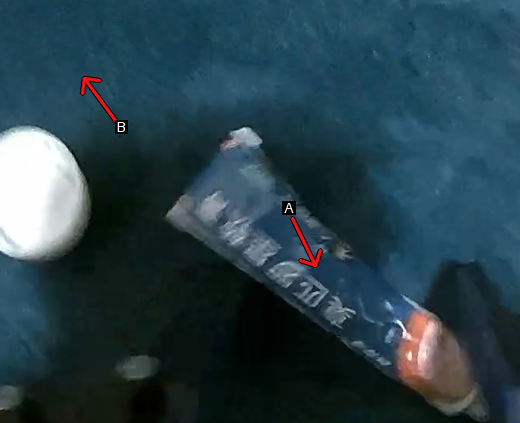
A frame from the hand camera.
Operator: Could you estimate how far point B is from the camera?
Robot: Around 13.3 centimetres.
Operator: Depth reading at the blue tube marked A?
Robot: 11.3 centimetres.
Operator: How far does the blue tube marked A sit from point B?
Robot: It comes to 8.5 centimetres.
